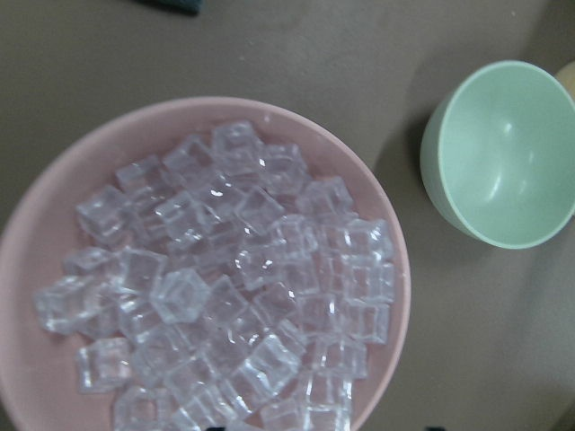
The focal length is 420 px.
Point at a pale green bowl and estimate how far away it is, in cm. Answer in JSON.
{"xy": [498, 145], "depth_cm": 34.9}
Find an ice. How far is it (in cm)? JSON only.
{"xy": [102, 363], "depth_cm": 22.8}
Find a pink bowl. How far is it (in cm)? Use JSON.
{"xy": [42, 401], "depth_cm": 19.5}
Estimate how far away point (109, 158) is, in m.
0.21
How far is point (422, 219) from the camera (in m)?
0.34
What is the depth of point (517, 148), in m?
0.34
